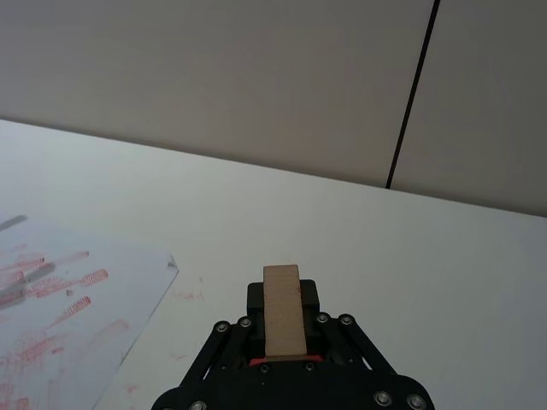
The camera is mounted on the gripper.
Question: what depth is the stamp seen at (282, 310) at
No need to be exact.
Answer: 15 cm

Question: Which is the more faraway one, the surface at (504, 293) or the surface at (433, 384)?
Answer: the surface at (504, 293)

Question: Tell me how far it is between the stamp seen at (282, 310) and the surface at (167, 295). No need to be exact.
Answer: 16 cm

Question: Estimate the real-world distance between the surface at (179, 90) and the surface at (504, 293). No need to be exact.
Answer: 37 cm

Question: closer one? the surface at (179, 90) / the surface at (475, 146)
Answer: the surface at (475, 146)

Question: Work out how far the surface at (291, 342) is from the camera's viewpoint. No need to be exact.
Answer: 14 cm

Question: Which is farther from the spot the photo was taken from, the surface at (167, 295) or the surface at (208, 172)?
Answer: the surface at (208, 172)

